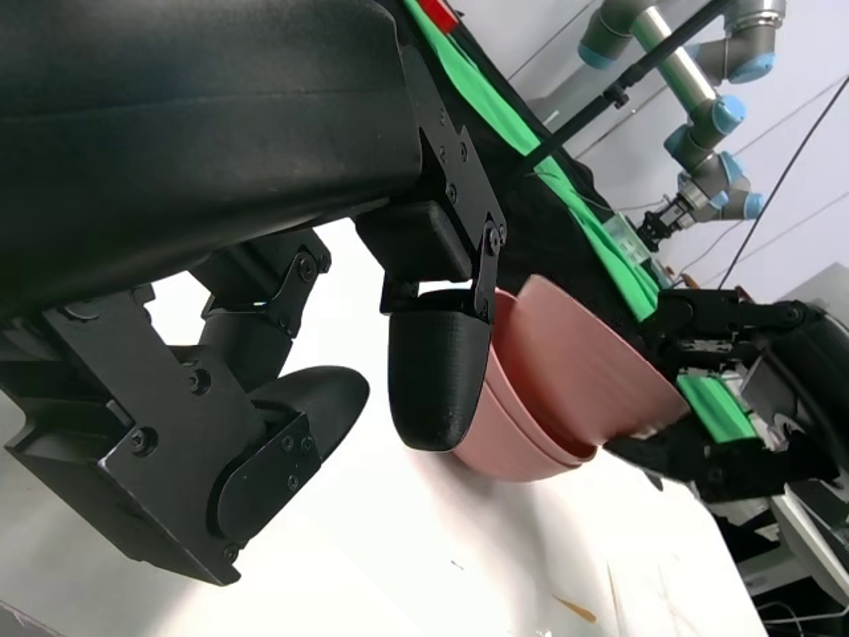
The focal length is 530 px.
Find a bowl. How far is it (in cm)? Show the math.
Location: (581, 381)
Edge pixels: (510, 320), (639, 434)
Size in pixels = √((639 - 510)² + (434 - 320)²) = 172 px
Physical size ≈ 9.5 cm
Depth = focal length · physical size / size in pixels = 530 · 9.5 / 172 = 29.3 cm
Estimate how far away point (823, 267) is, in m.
2.20
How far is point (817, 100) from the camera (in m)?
1.99
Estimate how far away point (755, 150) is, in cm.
209.6
